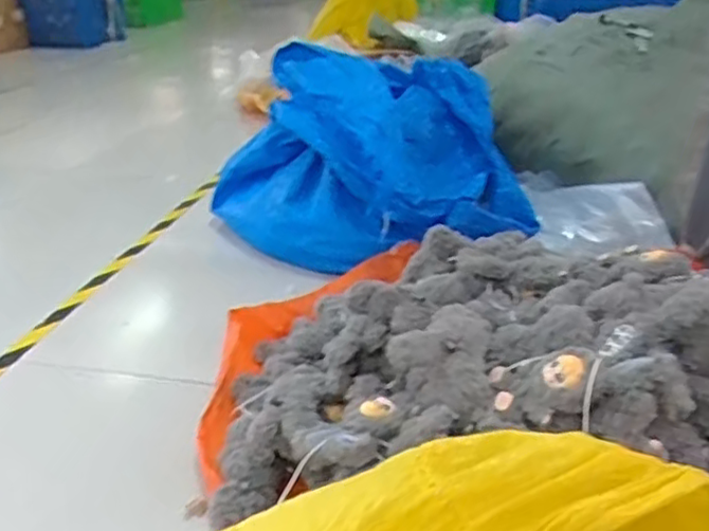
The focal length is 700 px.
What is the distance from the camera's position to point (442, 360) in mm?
921

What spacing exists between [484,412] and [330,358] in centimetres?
27.1

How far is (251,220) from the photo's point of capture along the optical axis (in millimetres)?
1862

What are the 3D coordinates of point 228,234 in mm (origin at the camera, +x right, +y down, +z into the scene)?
(-347, -86, 1910)

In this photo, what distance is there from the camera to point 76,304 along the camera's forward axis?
1618 mm

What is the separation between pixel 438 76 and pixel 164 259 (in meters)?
0.848

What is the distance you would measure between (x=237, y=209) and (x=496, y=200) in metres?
0.690

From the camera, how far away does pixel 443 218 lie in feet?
5.291

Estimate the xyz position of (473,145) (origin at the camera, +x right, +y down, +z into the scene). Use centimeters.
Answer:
(30.8, -31.1, 180.1)

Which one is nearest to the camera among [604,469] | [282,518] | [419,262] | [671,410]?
[604,469]

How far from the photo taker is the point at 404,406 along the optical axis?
1006 millimetres

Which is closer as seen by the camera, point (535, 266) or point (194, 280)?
point (535, 266)

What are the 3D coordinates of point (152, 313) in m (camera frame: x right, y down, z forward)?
(-0.476, 0.114, 1.642)

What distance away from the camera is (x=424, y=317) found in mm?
1094

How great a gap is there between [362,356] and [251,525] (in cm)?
57.5

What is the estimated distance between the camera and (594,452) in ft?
1.371

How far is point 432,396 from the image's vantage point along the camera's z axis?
0.971 metres

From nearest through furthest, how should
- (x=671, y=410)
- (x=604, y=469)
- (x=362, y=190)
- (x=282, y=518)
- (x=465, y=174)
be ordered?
(x=604, y=469) < (x=282, y=518) < (x=671, y=410) < (x=362, y=190) < (x=465, y=174)

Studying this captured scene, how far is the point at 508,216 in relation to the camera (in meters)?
1.680

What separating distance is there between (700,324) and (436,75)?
3.461ft

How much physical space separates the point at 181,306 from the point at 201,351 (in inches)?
5.47

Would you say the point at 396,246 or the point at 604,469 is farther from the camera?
the point at 396,246

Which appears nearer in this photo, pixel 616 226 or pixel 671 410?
pixel 671 410
